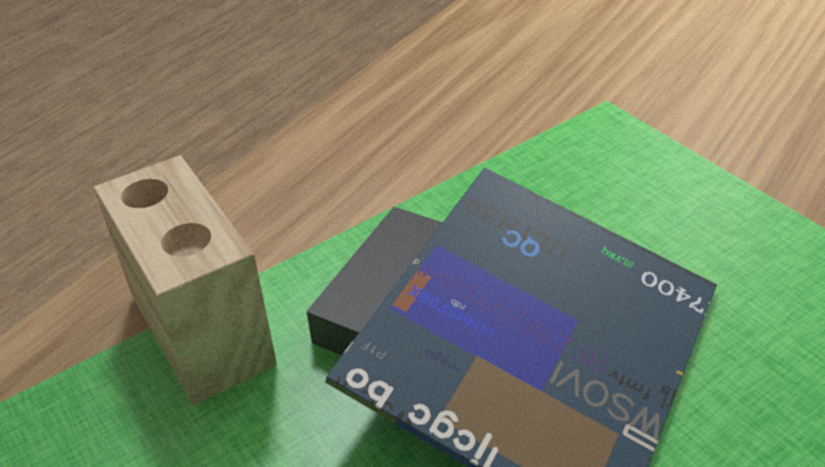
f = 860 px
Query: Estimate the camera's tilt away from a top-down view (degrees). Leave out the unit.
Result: 48
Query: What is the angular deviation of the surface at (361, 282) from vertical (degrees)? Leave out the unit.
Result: 90
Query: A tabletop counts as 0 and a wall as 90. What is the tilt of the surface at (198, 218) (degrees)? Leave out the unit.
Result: 2
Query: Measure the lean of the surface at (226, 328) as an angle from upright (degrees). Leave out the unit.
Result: 0
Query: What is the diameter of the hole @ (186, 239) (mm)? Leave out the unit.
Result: 21
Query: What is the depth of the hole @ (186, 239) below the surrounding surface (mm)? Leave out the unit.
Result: 9
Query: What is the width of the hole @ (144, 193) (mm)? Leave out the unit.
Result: 21
